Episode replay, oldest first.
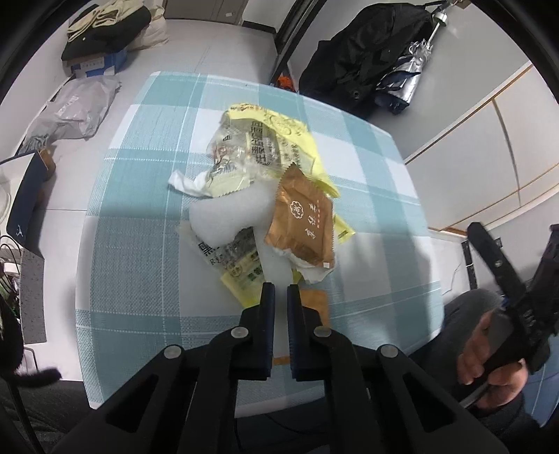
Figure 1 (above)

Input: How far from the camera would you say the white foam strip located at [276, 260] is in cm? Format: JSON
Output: {"value_cm": 12.6}
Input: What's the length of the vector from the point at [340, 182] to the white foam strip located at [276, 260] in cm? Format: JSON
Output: {"value_cm": 16.0}
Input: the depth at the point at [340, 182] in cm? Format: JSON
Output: {"value_cm": 24.3}
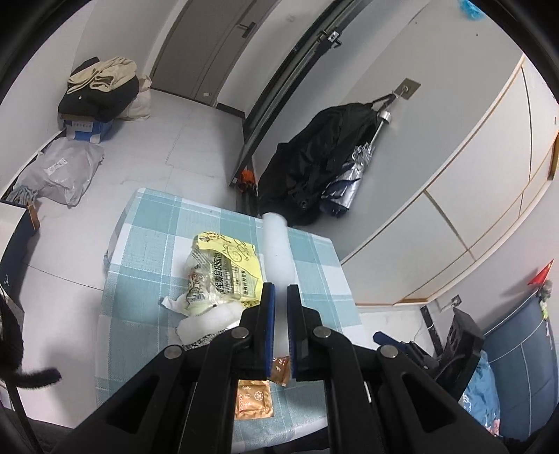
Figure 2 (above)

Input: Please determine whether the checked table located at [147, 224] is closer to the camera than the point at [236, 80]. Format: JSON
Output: {"value": true}
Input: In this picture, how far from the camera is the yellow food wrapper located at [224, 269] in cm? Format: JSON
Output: {"value_cm": 27.8}
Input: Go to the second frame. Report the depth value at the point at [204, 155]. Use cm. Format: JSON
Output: {"value_cm": 126.4}
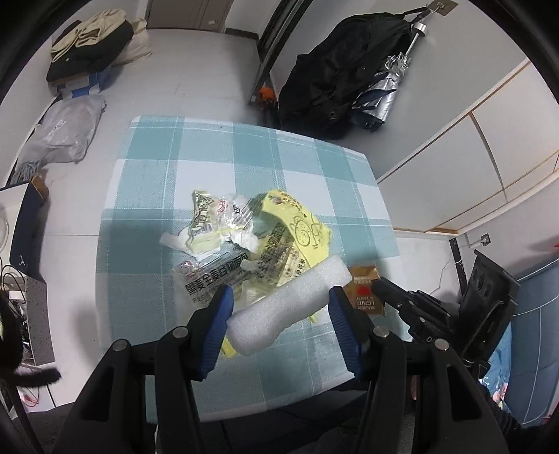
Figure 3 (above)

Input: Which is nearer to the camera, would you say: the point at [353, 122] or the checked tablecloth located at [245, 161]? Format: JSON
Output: {"value": "checked tablecloth located at [245, 161]"}
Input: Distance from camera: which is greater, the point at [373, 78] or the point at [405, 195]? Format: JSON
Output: {"value": "point at [405, 195]"}
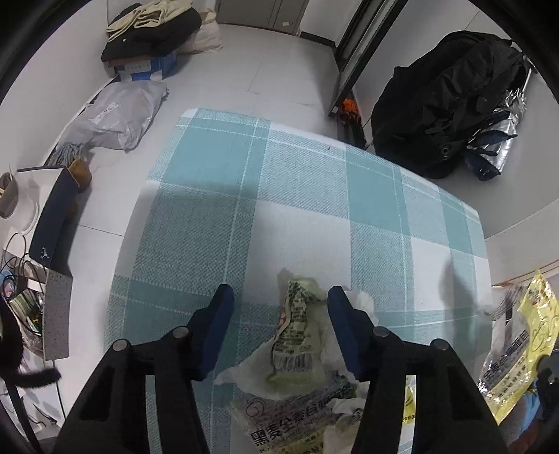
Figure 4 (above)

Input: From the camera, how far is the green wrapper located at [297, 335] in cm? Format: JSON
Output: {"value_cm": 11.0}
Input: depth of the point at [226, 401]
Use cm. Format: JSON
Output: {"value_cm": 9.9}
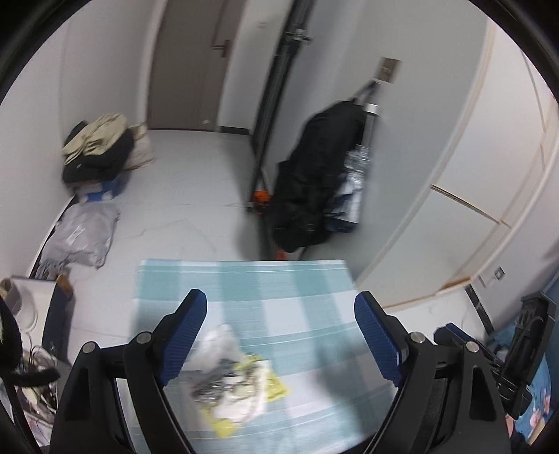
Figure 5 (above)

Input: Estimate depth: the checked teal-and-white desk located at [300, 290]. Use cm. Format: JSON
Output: {"value_cm": 40.5}
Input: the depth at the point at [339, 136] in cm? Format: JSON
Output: {"value_cm": 44.3}
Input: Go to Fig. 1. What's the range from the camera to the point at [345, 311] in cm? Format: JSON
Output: {"value_cm": 18.8}
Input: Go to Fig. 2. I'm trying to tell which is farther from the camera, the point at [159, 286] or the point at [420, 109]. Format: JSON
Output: {"value": "point at [420, 109]"}
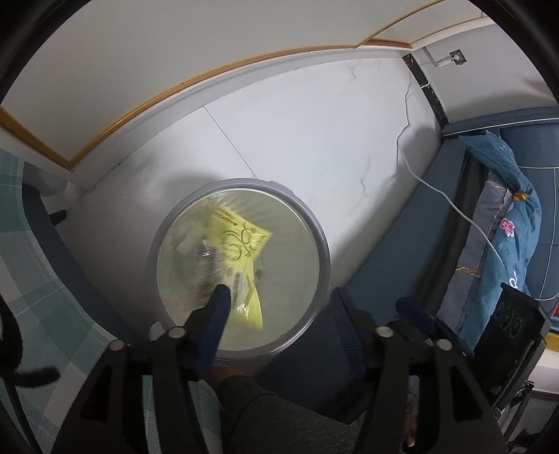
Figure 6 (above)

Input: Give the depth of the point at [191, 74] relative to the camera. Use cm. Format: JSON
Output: {"value_cm": 24.6}
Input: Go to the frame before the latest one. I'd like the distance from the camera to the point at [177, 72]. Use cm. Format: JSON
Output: {"value_cm": 152.6}
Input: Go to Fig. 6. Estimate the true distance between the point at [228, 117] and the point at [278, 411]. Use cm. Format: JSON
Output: {"value_cm": 53.3}
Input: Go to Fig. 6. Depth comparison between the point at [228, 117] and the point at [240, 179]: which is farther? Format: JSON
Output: {"value": "point at [228, 117]"}
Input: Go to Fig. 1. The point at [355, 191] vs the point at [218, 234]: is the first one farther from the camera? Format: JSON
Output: {"value": true}
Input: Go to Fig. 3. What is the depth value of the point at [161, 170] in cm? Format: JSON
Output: {"value_cm": 22.0}
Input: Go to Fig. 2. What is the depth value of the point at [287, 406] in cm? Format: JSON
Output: {"value_cm": 21.8}
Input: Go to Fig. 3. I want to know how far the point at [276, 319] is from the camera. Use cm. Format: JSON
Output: {"value_cm": 10.8}
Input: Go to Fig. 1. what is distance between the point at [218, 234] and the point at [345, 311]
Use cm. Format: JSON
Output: {"value_cm": 13.4}
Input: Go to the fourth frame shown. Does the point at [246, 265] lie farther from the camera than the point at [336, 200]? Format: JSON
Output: {"value": false}
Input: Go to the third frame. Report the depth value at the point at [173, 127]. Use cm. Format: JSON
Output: {"value_cm": 24.6}
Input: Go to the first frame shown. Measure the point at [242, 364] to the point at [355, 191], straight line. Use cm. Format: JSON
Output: {"value_cm": 23.7}
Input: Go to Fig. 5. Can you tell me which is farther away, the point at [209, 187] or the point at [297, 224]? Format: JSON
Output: {"value": "point at [209, 187]"}
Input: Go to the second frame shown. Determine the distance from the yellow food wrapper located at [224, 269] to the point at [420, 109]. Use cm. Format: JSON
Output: {"value_cm": 59.2}
